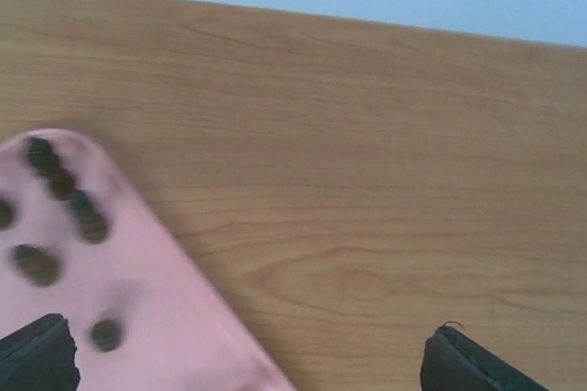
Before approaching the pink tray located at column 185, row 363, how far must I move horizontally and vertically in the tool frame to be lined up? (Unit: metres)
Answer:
left 0.034 metres, then down 0.101 metres
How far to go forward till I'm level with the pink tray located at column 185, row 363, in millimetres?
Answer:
approximately 89 millimetres
